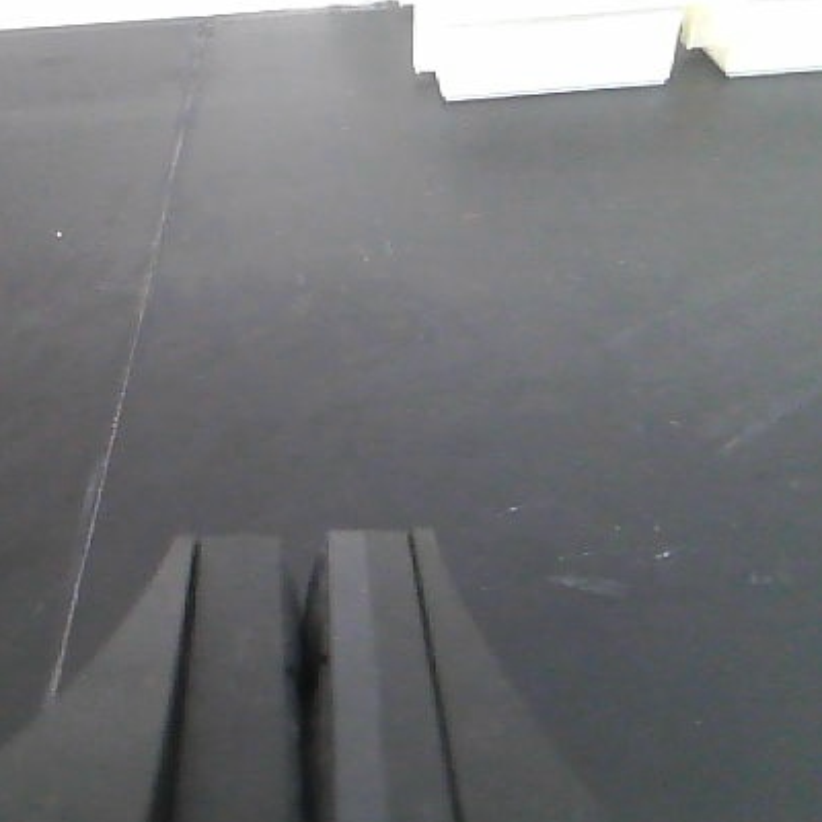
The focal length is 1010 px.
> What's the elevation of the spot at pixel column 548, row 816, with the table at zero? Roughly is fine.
Approximately 6 inches
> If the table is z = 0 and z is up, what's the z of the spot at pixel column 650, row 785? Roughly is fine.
Approximately 0 inches
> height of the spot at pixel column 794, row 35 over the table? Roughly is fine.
Approximately 1 inch
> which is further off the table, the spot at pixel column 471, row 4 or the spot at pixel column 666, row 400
The spot at pixel column 471, row 4
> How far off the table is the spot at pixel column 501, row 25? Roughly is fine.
Approximately 2 inches
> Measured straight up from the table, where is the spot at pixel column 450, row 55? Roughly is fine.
Approximately 1 inch
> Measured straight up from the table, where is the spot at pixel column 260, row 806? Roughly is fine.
Approximately 6 inches
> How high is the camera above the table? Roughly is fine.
Approximately 9 inches
